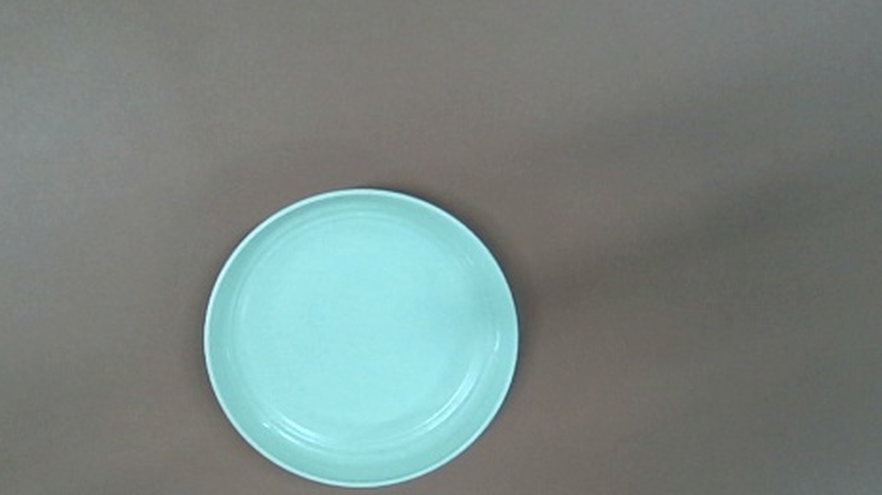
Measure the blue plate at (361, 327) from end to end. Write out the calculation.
Physical size ~ 20.0 cm
Endpoints: (253, 446), (468, 231)
Size in pixels = sqrt((468 - 253)**2 + (446 - 231)**2) = 304 px
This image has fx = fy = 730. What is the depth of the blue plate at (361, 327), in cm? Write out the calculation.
Distance = focal length * physical size / size in pixels = 730 * 20.0 / 304 = 48.0 cm
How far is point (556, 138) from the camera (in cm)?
45.1
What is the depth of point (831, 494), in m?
0.528
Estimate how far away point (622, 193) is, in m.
0.462
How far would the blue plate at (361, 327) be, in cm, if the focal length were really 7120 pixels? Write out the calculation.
Distance = focal length * physical size / size in pixels = 7120 * 20.0 / 304 = 468.4 cm
